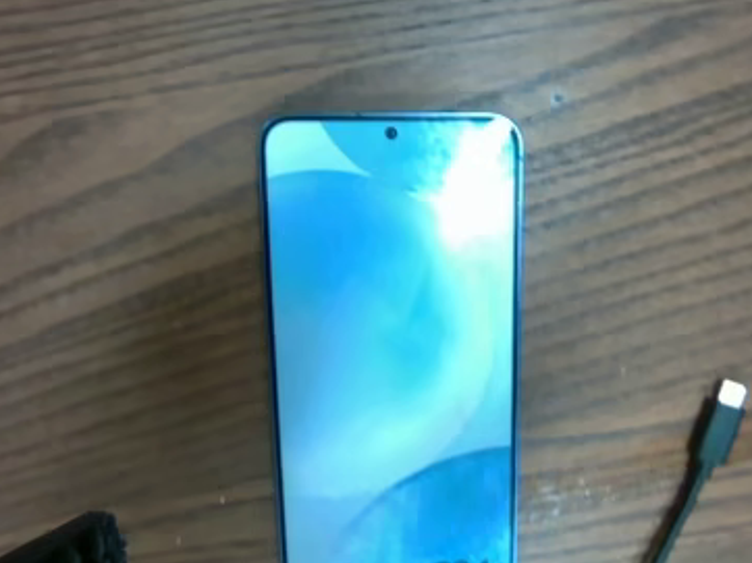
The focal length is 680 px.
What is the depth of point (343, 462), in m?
0.209
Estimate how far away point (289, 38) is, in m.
0.194
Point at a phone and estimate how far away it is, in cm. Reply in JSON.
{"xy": [393, 188], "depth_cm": 19.5}
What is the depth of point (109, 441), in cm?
21.0
